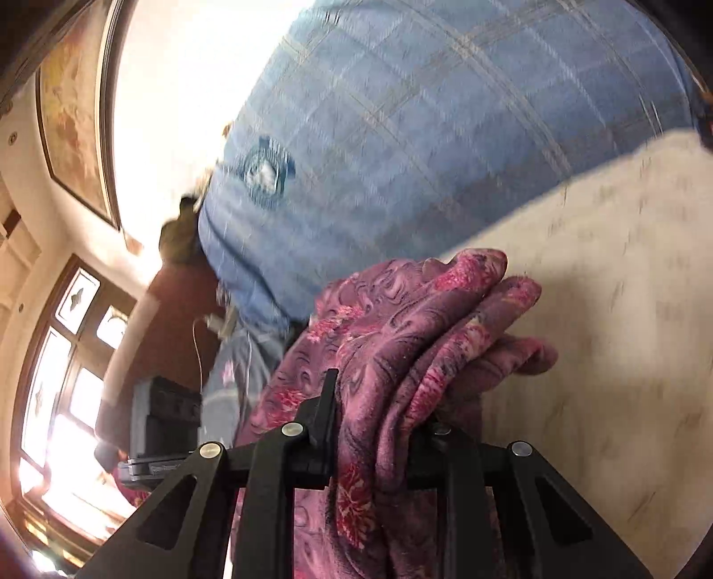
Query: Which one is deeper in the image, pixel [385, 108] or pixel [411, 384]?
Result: Pixel [385, 108].
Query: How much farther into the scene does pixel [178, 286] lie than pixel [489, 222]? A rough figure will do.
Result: Around 510 mm.
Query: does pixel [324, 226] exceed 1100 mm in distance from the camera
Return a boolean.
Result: False
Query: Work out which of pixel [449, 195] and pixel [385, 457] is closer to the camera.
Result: Pixel [385, 457].
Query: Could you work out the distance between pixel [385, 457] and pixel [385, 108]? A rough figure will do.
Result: Around 373 mm.
